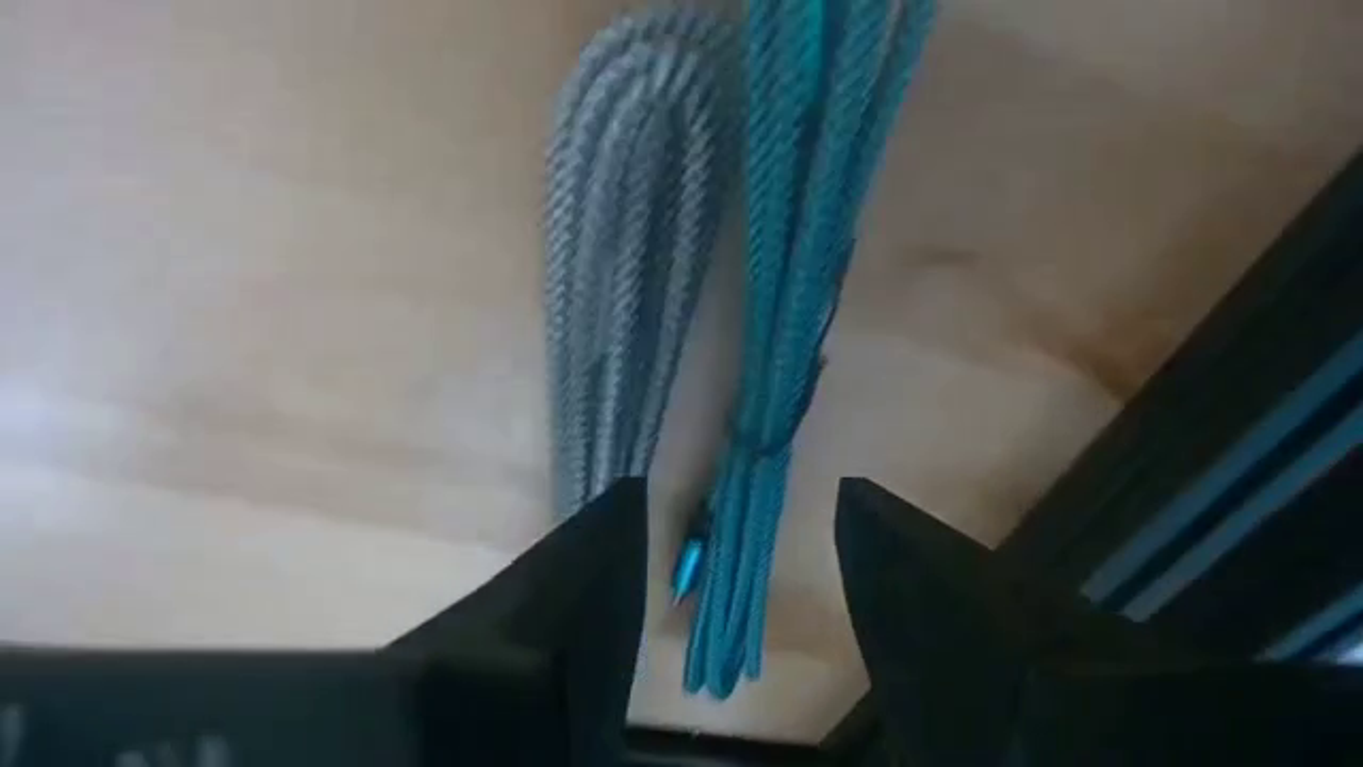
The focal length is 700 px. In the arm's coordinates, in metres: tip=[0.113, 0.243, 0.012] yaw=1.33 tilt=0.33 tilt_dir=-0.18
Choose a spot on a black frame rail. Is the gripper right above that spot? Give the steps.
Black frame rail: pixel (1191, 471)
Spot straight below the gripper: (735, 402)
Gap right in the picture ≈ 0.084 m
Gap up in the picture ≈ -0.009 m
Picture right, in the arm's axes = (cos(yaw), sin(yaw)) = (cos(1.33), sin(1.33)) = (0.238, 0.971)
Picture up, in the arm's axes = (-sin(yaw), cos(yaw)) = (-0.971, 0.238)
Move = gap right × picture right + gap up × picture up = 0.084 × (0.238, 0.971) + (-0.009) × (-0.971, 0.238) = (0.029, 0.079) m
New position = tip + move = (0.113, 0.243) + (0.029, 0.079) = (0.142, 0.322) m
Length of the move = √(0.029² + 0.079²) = 0.084 m
Lined up (within 0.02 m)? 0.084 ≥ 0.02, so no
